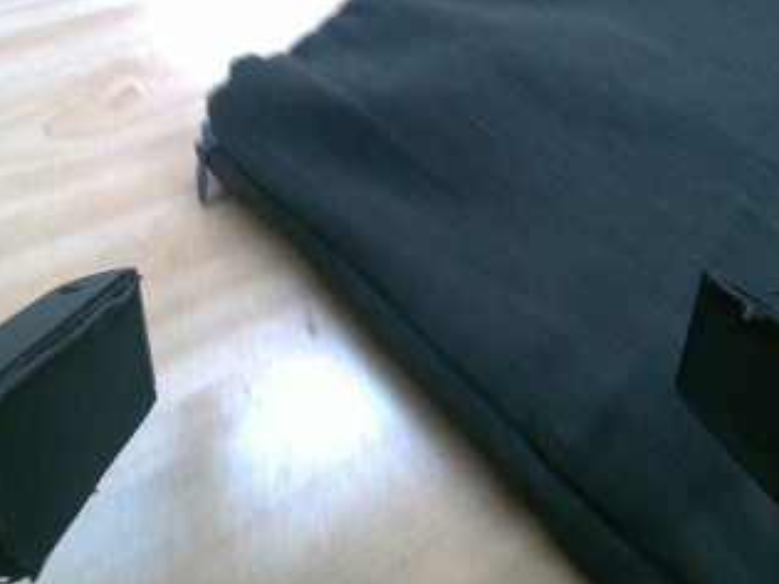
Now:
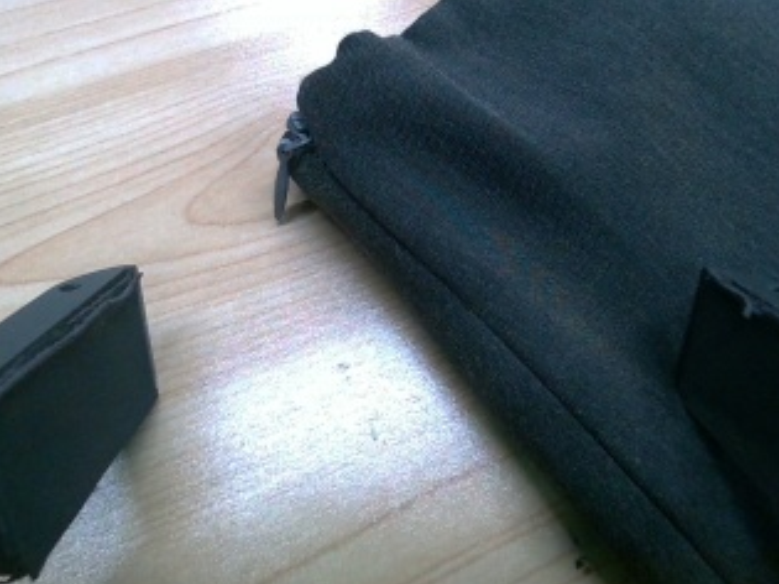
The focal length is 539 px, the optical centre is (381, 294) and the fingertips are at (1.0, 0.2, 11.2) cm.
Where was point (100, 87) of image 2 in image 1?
out of view
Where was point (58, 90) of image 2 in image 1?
out of view
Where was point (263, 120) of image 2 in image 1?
[110, 66]
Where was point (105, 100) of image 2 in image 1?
out of view
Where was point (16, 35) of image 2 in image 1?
out of view
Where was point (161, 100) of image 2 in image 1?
[29, 55]
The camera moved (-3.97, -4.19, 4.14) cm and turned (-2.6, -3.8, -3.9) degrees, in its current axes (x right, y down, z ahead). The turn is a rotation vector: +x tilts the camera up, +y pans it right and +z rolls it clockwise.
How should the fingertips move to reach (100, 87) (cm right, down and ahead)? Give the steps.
Match in image 1: out of view, so can't triangulate
Estimated depth ~ 12.3 cm
Right of the camera = (x - centre x) * depth / focal length = (100 - 381) * 12.3 / 539 = -6.4 cm
Down from the camera = (y - centre y) * depth / focal length = (87 - 294) * 12.3 / 539 = -4.7 cm
From the fingertips = (right, down, depth) - fingertips = (-6.4, -4.7, 12.3) - (1.0, 0.2, 11.2) = (-7.4, -4.9, 1.1) cm
Between the fingers? no
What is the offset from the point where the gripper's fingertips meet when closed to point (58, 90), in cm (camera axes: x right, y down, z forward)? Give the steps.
Match in image 1: out of view, so can't triangulate
Estimated depth ~ 12.2 cm
Right of the camera = (x - centre x) * depth / focal length = (58 - 381) * 12.2 / 539 = -7.3 cm
Down from the camera = (y - centre y) * depth / focal length = (90 - 294) * 12.2 / 539 = -4.6 cm
From the fingertips = (right, down, depth) - fingertips = (-7.3, -4.6, 12.2) - (1.0, 0.2, 11.2) = (-8.3, -4.8, 1.0) cm
Between the fingers? no
